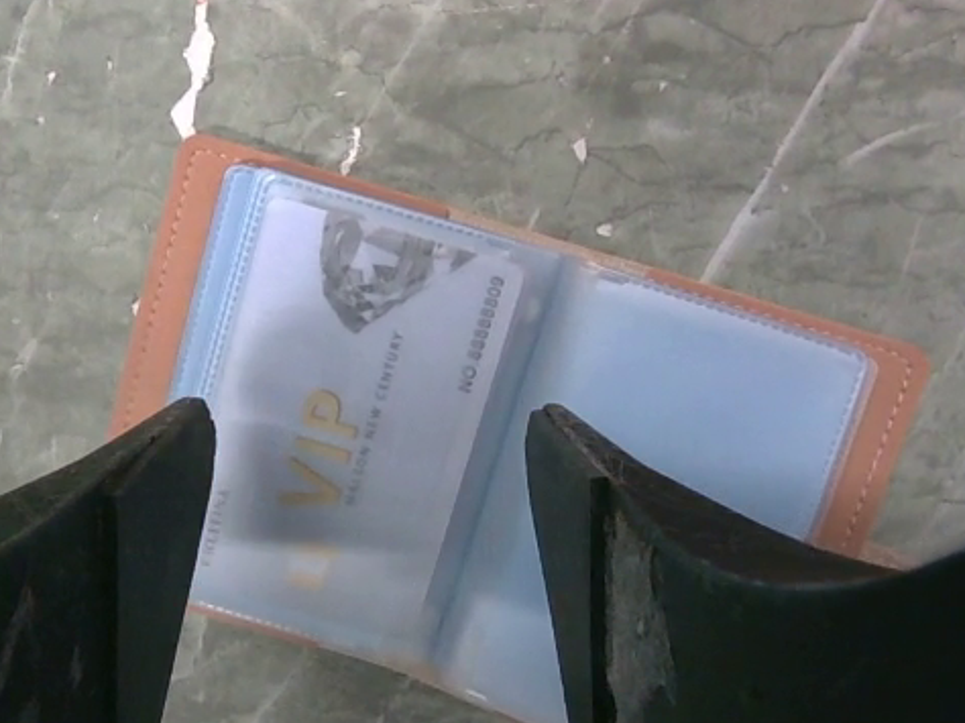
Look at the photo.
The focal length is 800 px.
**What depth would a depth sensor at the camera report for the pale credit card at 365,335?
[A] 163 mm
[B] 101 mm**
A

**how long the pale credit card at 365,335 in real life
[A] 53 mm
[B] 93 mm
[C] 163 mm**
B

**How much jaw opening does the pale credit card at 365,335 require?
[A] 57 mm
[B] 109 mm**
A

